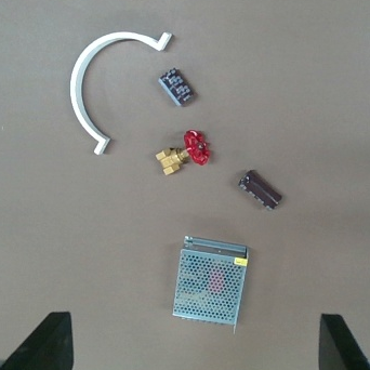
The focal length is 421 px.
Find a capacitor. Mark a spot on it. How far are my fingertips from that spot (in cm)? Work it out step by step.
Where the fingertips would meet: pixel (195, 337), depth ≈ 16.4 cm
Capacitor: pixel (261, 191), depth ≈ 60.7 cm
Forward = object depth - fingertip depth = 60.7 - 16.4 = 44.3 cm
Right of the fingertips ≈ 6.7 cm
Down from the fingertips ≈ -4.5 cm
Distance = sqrt(forward^2 + right^2 + down^2) = sqrt(44.3^2 + 6.7^2 + (-4.5)^2) = 45.0 cm
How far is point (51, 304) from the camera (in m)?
0.686
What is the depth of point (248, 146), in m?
0.619
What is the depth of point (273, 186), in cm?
62.9
